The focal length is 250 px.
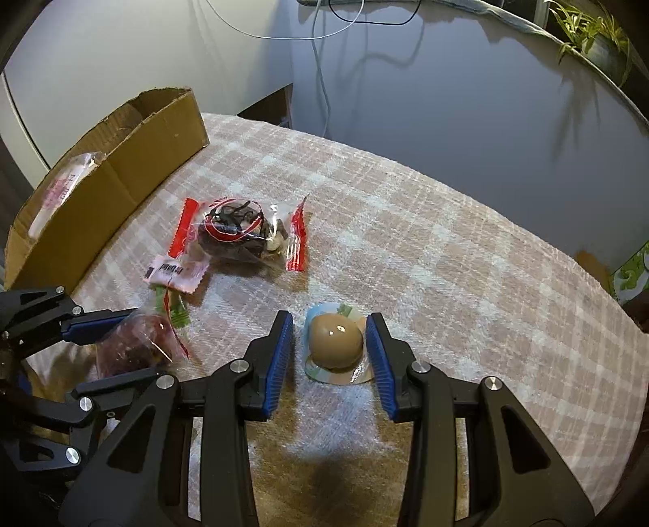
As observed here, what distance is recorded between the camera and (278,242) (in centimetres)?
13.3

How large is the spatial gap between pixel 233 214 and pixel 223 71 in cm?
49.0

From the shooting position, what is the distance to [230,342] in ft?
0.403

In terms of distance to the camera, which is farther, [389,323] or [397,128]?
[397,128]

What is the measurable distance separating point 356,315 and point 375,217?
0.068 metres

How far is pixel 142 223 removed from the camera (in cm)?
16.8

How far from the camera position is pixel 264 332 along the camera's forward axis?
12.6cm

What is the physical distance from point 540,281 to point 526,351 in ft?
0.189

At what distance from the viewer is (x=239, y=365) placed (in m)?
0.076

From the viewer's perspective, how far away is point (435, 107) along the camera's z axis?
1.501 feet

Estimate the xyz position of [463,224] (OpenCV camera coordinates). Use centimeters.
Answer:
(9.8, -2.2, 15.9)

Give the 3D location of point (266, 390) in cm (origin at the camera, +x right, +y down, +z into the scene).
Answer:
(-1.9, 4.3, 7.0)

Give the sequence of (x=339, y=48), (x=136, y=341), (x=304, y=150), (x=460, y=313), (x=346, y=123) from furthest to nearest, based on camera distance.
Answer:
1. (x=346, y=123)
2. (x=339, y=48)
3. (x=304, y=150)
4. (x=460, y=313)
5. (x=136, y=341)

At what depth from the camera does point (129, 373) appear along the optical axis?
0.082 meters

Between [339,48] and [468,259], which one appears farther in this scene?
[339,48]

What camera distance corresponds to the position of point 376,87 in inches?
19.60

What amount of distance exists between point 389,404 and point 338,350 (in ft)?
0.136

